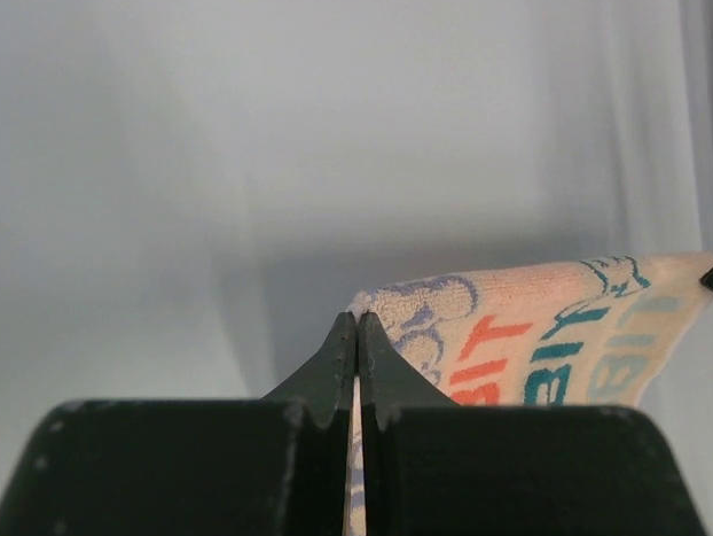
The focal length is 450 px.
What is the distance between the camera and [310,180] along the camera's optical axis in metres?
0.206

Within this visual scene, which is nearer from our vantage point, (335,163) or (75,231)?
(75,231)

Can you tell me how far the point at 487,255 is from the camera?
26.1cm

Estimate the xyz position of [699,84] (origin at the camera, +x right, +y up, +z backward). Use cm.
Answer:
(30.2, 16.1, -39.0)

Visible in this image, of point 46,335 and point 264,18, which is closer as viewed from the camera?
point 46,335

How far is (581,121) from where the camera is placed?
0.307m

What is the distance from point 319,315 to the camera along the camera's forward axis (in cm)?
20.9

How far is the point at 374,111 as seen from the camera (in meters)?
0.223

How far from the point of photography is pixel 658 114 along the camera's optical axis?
0.356m

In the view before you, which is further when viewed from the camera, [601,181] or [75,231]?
[601,181]

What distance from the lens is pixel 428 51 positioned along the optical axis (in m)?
0.239

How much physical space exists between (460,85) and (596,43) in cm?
14.2

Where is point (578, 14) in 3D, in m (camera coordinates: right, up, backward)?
(0.152, 0.174, -0.305)

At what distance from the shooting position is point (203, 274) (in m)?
0.183

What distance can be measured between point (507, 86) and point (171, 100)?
0.635 ft

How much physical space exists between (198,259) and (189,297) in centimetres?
1.6

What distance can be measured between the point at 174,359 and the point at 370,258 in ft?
0.326
